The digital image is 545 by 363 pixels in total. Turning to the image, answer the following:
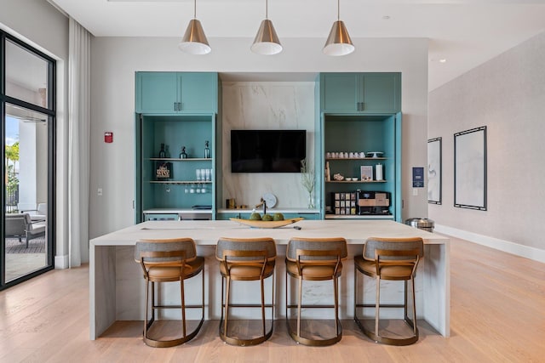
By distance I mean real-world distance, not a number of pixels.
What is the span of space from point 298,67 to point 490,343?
4.01m

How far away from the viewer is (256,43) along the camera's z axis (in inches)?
108

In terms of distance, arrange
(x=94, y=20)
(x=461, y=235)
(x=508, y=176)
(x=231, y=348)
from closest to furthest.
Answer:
(x=231, y=348) < (x=94, y=20) < (x=508, y=176) < (x=461, y=235)

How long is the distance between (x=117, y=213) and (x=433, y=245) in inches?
168

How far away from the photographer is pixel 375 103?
4801 mm

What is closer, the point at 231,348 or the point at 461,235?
the point at 231,348

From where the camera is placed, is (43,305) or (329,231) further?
(43,305)

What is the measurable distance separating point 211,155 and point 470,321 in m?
3.85

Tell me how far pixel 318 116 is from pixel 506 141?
3375 millimetres

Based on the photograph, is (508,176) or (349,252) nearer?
(349,252)

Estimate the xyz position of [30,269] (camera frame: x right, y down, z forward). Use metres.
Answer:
(-3.14, 1.15, 4.18)

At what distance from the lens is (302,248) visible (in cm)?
236

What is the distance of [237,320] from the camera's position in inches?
112

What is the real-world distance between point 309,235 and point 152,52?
3888 millimetres

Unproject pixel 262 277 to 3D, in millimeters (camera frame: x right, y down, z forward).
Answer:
(-73, 720, 2414)

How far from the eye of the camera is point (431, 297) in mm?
2797

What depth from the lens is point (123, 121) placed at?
4832 mm

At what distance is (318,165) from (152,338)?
10.9ft

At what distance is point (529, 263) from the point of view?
4.86 metres

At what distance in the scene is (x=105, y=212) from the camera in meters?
4.85

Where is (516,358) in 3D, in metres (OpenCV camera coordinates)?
(1.73, 1.26, 2.29)

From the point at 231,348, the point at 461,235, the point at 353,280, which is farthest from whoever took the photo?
the point at 461,235

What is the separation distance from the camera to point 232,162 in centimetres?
525
